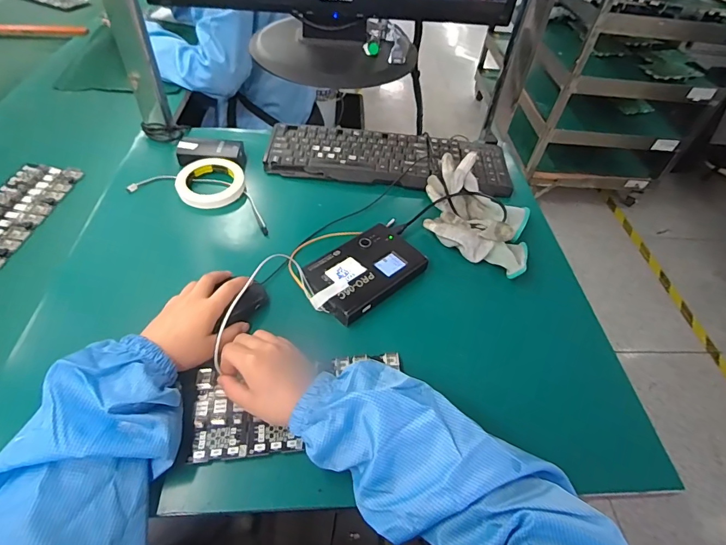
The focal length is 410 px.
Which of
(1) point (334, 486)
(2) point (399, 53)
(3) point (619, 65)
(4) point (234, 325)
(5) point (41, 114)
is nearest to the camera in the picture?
(1) point (334, 486)

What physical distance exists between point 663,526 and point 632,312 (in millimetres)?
786

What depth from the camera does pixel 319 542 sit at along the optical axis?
97.9cm

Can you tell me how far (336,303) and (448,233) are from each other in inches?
8.09

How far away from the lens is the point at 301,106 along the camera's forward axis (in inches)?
45.62

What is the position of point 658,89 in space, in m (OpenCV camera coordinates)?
(1.135, -0.705, 1.564)

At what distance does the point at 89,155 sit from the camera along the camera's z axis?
771 millimetres

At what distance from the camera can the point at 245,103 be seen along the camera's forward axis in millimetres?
1099

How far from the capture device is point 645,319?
5.207 ft

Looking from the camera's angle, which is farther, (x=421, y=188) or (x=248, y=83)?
(x=248, y=83)

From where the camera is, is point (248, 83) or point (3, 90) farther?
point (248, 83)

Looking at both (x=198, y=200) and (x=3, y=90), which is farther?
(x=3, y=90)

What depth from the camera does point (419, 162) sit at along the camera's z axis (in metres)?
0.723

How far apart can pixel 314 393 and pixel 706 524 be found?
1419 millimetres

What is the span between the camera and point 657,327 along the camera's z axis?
1.552 m

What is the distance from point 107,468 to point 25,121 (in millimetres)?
780

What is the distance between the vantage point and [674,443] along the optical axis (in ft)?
4.112

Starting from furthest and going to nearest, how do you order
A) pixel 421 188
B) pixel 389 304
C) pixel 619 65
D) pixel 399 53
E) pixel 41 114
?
pixel 619 65 → pixel 41 114 → pixel 421 188 → pixel 399 53 → pixel 389 304

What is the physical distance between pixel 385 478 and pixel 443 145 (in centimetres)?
59.8

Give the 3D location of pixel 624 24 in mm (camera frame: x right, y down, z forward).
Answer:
(932, -883, 1450)

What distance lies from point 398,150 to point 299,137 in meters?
0.182

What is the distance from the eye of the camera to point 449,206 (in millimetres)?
661

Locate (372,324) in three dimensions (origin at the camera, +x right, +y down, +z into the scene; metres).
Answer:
(0.012, 0.067, 0.531)
